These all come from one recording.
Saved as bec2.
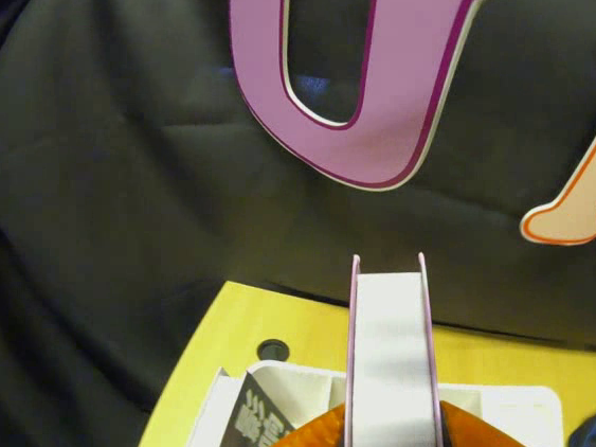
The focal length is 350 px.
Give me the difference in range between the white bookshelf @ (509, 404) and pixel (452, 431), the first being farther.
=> The white bookshelf @ (509, 404) sits 166 millimeters further back.
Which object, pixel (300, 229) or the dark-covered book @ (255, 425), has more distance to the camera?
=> Pixel (300, 229) is the farther one.
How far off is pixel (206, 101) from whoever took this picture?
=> 357 millimeters or so.
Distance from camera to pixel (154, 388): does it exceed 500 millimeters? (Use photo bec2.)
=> Yes.
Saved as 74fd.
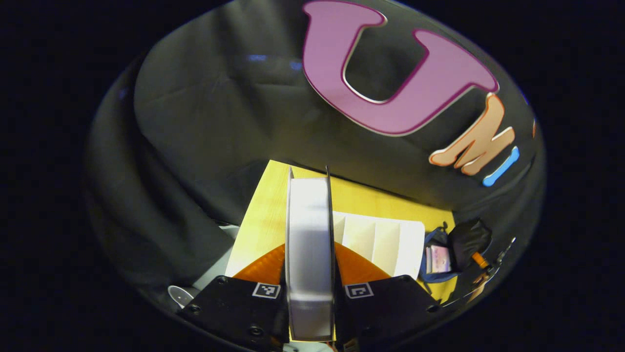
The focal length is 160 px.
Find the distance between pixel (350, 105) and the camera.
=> It's roughly 262 millimeters from the lens.
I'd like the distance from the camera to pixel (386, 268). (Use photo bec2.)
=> That's 453 millimeters.
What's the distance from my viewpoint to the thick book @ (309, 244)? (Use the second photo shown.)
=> The depth is 111 millimeters.
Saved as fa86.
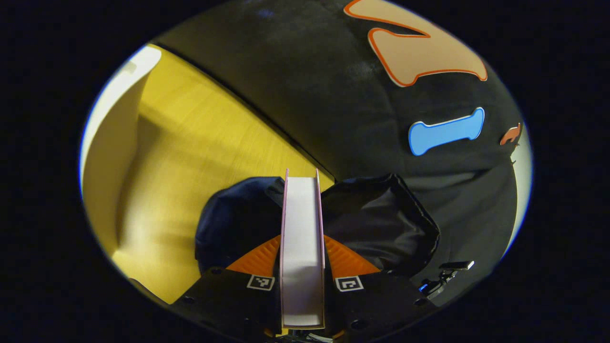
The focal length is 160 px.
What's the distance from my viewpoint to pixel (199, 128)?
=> The camera is 236 millimeters from pixel (199, 128).
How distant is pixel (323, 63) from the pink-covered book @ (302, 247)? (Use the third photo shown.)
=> The distance is about 288 millimeters.
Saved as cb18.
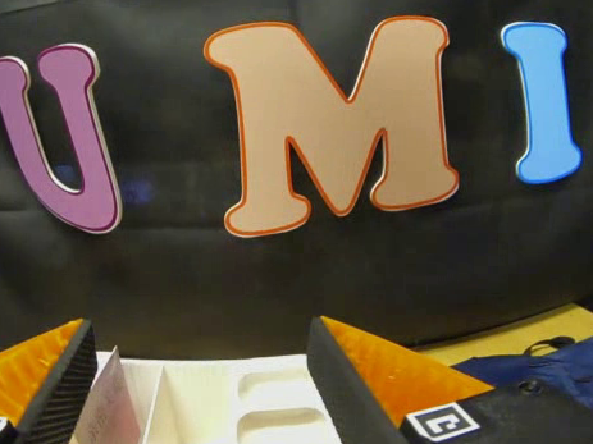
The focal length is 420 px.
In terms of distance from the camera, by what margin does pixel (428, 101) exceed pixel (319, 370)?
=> About 413 millimeters.
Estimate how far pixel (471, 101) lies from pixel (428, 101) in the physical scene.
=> Roughly 82 millimeters.
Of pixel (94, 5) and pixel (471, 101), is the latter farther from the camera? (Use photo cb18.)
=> Yes.
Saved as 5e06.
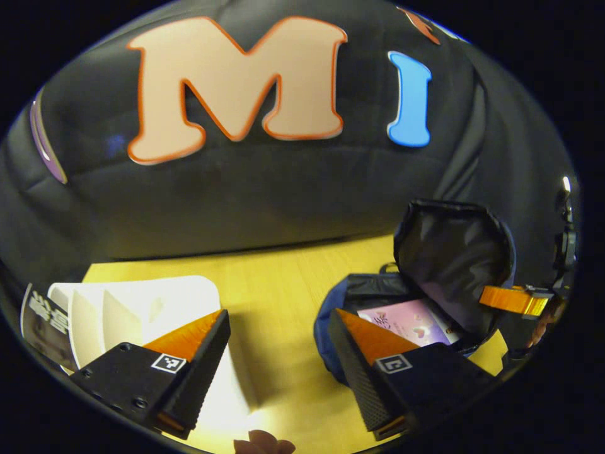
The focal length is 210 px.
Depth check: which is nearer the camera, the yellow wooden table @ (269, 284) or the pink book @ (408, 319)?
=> The pink book.
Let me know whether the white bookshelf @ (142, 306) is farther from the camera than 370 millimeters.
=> No.
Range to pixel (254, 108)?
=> About 241 millimeters.
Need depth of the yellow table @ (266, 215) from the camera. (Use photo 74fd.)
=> The yellow table @ (266, 215) sits about 443 millimeters away.
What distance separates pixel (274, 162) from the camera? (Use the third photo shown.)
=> Around 390 millimeters.
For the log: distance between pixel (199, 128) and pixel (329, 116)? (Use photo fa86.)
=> Roughly 271 millimeters.
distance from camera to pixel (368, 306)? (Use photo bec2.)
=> Roughly 149 millimeters.
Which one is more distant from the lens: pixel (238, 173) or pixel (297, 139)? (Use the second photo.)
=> My answer is pixel (238, 173).
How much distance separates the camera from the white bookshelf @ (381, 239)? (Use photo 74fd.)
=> Its depth is about 397 millimeters.
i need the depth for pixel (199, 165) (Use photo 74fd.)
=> I'd say 371 millimeters.
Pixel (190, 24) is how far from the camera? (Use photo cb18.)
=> I'd say 466 millimeters.
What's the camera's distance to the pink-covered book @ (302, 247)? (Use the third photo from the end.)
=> That's 111 millimeters.
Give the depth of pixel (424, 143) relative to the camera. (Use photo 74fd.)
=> 298 millimeters or so.
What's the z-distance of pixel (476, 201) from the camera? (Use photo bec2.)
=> 326 millimeters from the camera.
